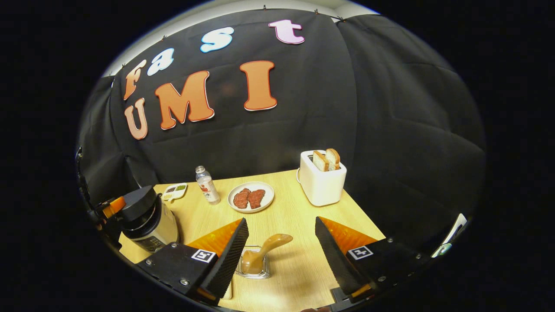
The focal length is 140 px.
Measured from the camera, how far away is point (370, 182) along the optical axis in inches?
27.28

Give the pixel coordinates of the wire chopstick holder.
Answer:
(254, 265)

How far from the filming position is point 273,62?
0.540m

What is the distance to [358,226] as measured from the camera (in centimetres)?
33.8

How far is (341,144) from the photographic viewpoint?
80.6 cm

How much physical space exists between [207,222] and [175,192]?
0.371 metres

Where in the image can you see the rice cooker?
(145, 216)

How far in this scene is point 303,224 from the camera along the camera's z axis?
1.316 feet

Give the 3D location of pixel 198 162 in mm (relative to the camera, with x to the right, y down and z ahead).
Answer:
(-474, 18, 726)

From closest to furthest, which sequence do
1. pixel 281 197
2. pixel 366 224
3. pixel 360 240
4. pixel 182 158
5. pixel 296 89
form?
pixel 360 240, pixel 366 224, pixel 281 197, pixel 296 89, pixel 182 158

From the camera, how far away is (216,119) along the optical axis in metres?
0.639

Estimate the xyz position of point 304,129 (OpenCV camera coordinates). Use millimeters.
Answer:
(144, -186, 734)

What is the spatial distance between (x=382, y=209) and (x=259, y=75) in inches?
42.96

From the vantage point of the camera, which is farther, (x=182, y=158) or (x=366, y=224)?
(x=182, y=158)

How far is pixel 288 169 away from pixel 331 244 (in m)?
0.753

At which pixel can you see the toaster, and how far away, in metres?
(322, 178), 0.408 metres

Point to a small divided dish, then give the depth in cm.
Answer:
(174, 190), 63.9 cm

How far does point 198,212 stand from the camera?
0.486 m

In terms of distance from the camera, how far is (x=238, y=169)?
78.8cm

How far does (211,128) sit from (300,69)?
1.941 ft
